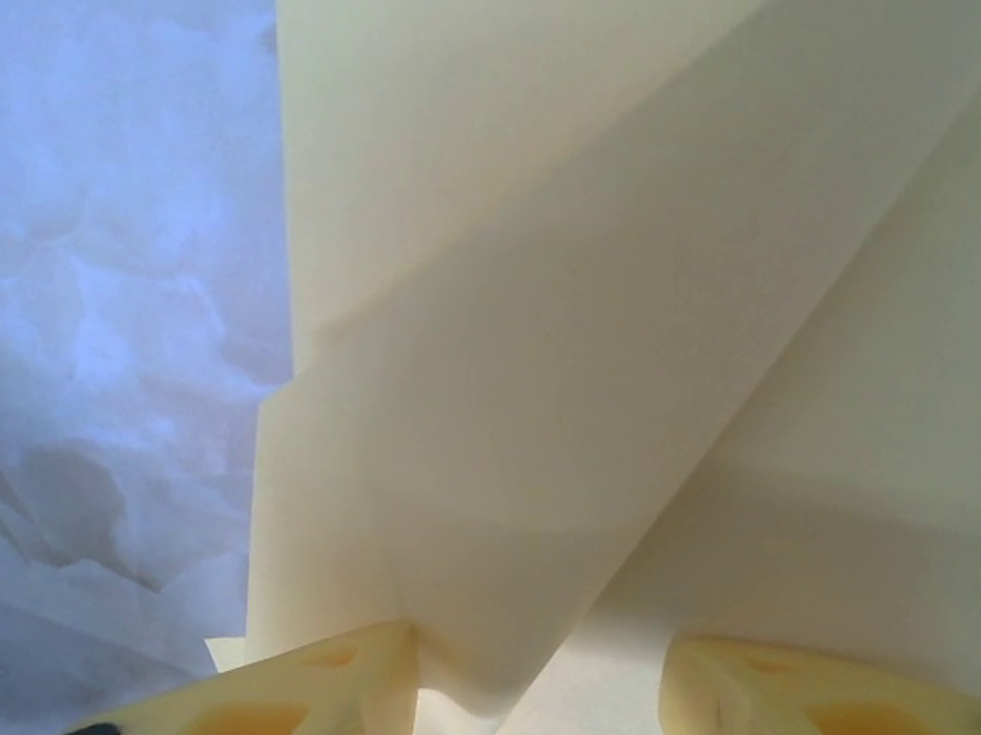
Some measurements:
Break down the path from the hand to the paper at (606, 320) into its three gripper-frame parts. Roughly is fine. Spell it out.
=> right by zero centimetres, up by five centimetres and back by zero centimetres
